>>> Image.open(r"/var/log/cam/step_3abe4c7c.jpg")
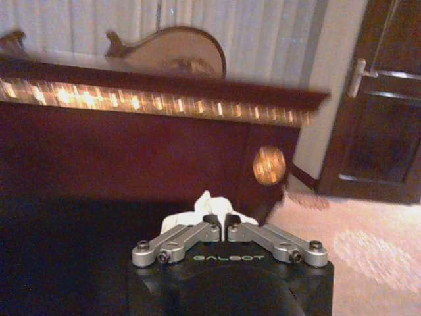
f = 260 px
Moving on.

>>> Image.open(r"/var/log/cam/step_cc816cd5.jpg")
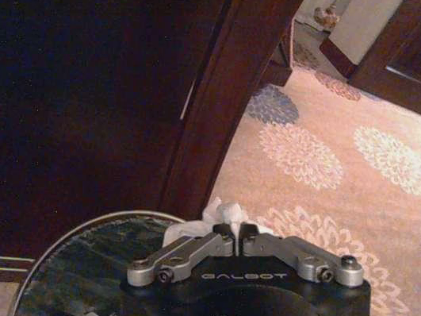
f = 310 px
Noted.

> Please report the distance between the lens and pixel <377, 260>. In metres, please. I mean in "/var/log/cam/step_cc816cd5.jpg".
0.82 m.
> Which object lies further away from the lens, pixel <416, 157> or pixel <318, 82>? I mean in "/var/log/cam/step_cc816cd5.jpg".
Pixel <318, 82>.
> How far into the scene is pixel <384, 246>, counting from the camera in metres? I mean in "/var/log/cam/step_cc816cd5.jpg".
0.87 m.
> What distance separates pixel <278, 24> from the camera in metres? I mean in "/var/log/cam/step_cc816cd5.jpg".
0.32 m.
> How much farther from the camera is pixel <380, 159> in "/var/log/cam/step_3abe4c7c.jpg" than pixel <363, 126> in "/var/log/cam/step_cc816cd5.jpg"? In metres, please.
0.38 m.
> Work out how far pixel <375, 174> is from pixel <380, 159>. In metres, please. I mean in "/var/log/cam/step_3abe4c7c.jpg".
0.12 m.
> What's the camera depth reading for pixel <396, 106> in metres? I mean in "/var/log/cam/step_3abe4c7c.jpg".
1.70 m.
